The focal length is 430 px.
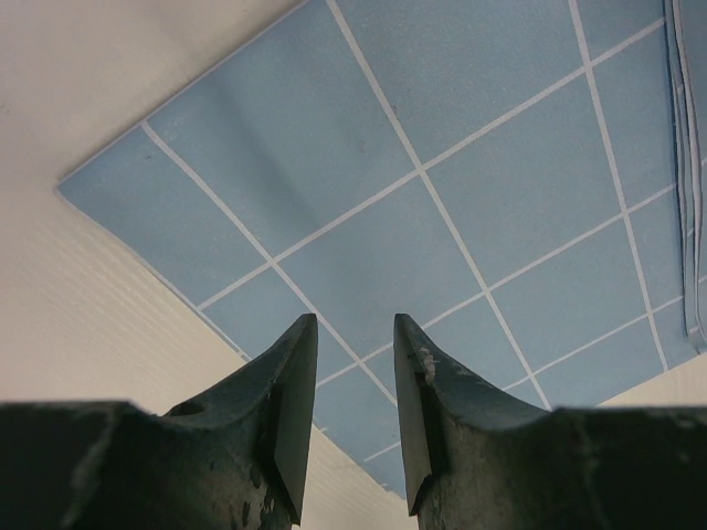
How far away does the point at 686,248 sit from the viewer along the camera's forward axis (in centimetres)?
24.4

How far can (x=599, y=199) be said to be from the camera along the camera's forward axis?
8.56 inches

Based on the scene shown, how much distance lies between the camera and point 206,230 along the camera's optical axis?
0.19m

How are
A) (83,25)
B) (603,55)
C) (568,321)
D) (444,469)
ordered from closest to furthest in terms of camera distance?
(444,469) < (83,25) < (603,55) < (568,321)

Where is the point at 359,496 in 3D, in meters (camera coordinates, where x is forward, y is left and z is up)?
(0.323, 0.001, -0.175)

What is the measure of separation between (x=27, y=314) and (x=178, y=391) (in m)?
0.08

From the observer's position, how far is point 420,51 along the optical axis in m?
0.17

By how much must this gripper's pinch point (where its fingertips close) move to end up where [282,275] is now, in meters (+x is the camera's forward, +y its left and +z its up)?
(0.063, 0.036, 0.014)

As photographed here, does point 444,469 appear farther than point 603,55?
No

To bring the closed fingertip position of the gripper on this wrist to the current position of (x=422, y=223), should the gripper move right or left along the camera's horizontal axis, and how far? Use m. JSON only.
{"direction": "right", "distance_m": 0.033}

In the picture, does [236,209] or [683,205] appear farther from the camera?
[683,205]

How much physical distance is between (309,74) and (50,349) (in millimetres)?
185

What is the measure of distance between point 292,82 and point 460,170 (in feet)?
0.27

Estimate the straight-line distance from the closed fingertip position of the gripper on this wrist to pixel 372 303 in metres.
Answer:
0.08

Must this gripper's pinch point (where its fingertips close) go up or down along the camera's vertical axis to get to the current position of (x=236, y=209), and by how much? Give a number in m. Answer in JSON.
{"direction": "up", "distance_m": 0.044}

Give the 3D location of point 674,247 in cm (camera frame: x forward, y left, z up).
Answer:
(24.2, -17.8, 0.9)

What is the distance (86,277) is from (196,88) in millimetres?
102

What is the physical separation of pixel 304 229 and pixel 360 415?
0.451 ft

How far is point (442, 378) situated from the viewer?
0.09m

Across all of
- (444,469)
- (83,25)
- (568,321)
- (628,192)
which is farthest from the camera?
(568,321)

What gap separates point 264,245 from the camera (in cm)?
20.3

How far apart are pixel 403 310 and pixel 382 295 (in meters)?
0.02

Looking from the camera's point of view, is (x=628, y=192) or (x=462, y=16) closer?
(x=462, y=16)

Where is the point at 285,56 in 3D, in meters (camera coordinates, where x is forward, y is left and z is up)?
(0.163, 0.028, 0.079)

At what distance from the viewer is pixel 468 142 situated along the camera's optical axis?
19.2 centimetres

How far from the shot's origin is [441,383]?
0.09m

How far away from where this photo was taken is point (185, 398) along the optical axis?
244mm
